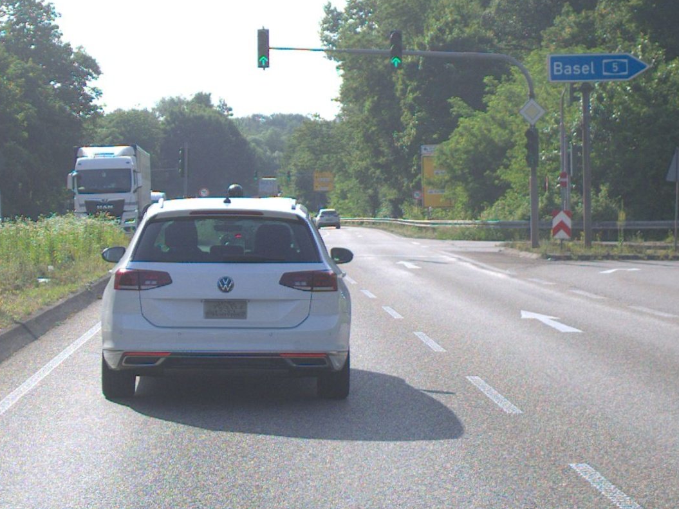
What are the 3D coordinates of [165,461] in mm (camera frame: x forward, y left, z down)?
(12586, 995, 1176)

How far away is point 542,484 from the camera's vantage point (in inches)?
462

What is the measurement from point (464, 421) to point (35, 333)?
796 centimetres

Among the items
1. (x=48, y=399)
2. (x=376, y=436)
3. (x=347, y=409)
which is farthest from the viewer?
(x=48, y=399)

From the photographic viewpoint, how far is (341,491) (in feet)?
37.0

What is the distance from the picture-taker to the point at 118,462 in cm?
1256

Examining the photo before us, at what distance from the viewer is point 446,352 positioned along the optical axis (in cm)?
2133

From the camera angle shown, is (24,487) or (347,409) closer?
(24,487)

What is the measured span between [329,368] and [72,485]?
11.3ft

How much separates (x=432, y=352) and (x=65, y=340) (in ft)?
13.1

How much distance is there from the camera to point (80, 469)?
39.3 ft

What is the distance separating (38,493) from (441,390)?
6.70 meters

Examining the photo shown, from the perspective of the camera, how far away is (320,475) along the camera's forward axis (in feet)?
39.6

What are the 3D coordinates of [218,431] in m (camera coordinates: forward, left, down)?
(14.15, 0.78, 1.13)

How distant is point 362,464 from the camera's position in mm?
12422

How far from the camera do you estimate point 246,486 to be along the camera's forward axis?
11.4 metres

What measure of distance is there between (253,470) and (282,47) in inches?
2059

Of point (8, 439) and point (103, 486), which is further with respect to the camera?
point (8, 439)

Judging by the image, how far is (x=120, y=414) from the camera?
49.7 feet

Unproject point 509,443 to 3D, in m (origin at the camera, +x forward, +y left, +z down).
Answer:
(13.60, -1.04, 1.15)

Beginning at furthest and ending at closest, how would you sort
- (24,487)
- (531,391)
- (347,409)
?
(531,391), (347,409), (24,487)

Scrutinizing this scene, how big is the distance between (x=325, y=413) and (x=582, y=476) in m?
3.73
